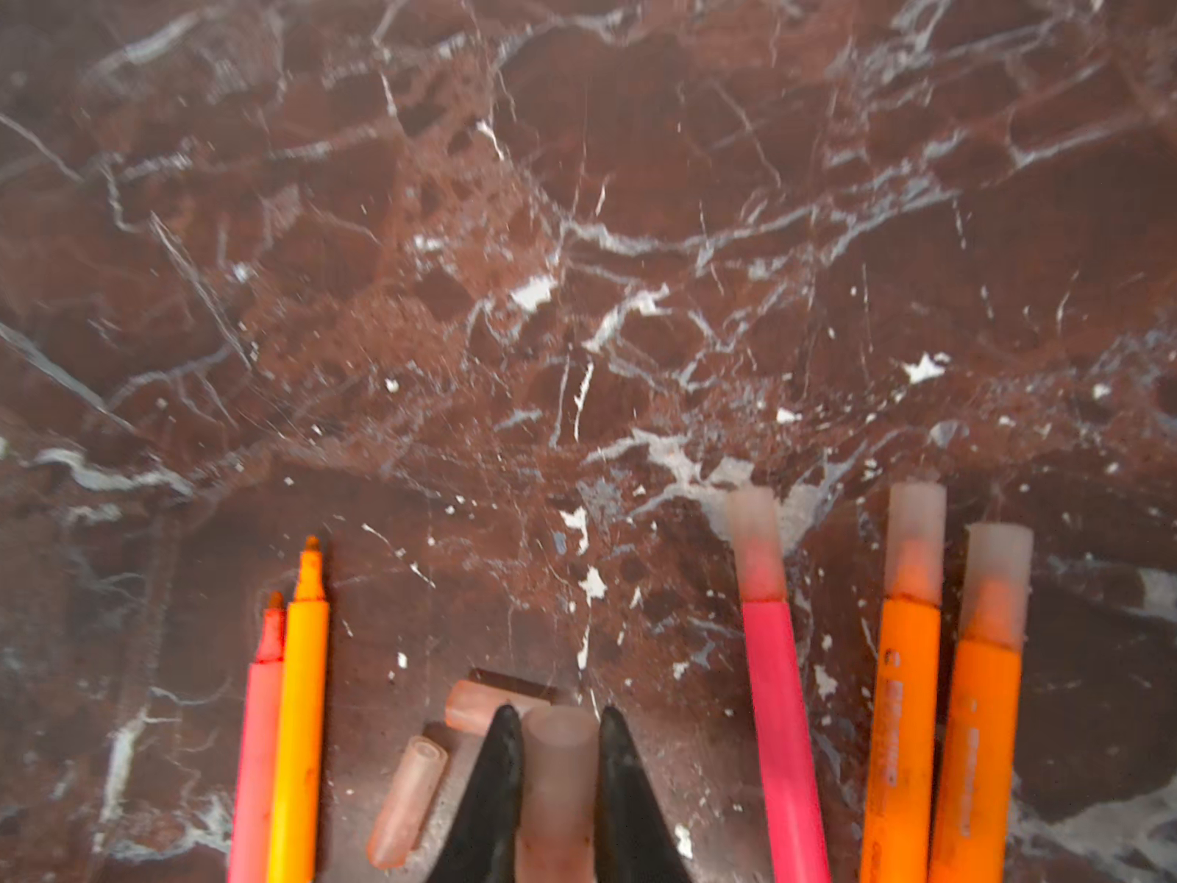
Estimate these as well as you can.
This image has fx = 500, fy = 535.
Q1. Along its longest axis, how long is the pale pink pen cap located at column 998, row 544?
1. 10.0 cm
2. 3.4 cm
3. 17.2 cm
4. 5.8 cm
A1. 2

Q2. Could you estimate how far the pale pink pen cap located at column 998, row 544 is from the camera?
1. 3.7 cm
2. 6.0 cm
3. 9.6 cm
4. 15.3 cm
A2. 4

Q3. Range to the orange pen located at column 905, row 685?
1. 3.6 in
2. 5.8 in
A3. 2

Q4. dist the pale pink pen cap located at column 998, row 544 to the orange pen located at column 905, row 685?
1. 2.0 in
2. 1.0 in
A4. 1

